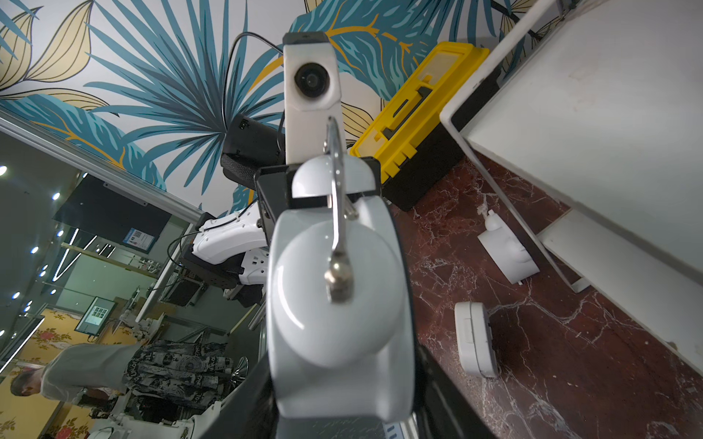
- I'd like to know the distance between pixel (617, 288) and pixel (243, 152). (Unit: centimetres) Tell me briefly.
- Close to 35.3 centimeters.
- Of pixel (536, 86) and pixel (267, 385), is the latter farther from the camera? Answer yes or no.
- No
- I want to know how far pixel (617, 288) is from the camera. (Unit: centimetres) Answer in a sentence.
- The depth is 20.8 centimeters.
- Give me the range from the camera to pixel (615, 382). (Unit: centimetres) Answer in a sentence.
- It's 29.0 centimeters away.
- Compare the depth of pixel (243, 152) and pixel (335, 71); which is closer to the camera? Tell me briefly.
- Pixel (335, 71), by the look of it.
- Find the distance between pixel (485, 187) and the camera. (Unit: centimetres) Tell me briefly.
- About 53.0 centimeters from the camera.
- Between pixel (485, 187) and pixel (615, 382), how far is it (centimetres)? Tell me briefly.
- Roughly 33.9 centimeters in a straight line.
